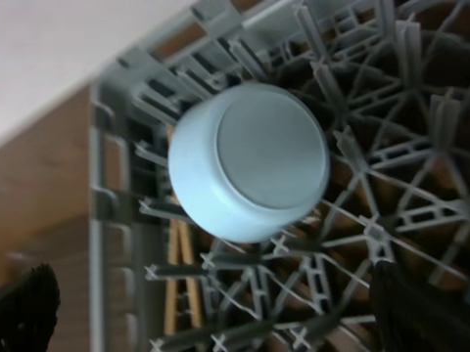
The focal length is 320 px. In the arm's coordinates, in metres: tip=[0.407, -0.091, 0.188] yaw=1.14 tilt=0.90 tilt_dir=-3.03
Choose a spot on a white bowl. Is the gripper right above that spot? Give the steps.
White bowl: at (250, 153)
Spot straight below the gripper: (336, 281)
Offset right in the image ~ -0.024 m
Offset up in the image ~ 0.078 m
Image right, in the arm's axes = (cos(yaw), sin(yaw)) = (cos(1.14), sin(1.14)) = (0.418, 0.909)
Image up, in the arm's axes = (-sin(yaw), cos(yaw)) = (-0.909, 0.418)
Move = offset right * image right + offset up * image up = -0.024 * (0.418, 0.909) + 0.078 * (-0.909, 0.418) = (-0.081, 0.011) m
New position = tip + move = (0.407, -0.091) + (-0.081, 0.011) = (0.326, -0.080) m
Length of the move = sqrt((-0.081)**2 + 0.011**2) = 0.082 m
Lined up (within 0.02 m)? 0.082 >= 0.02, so no
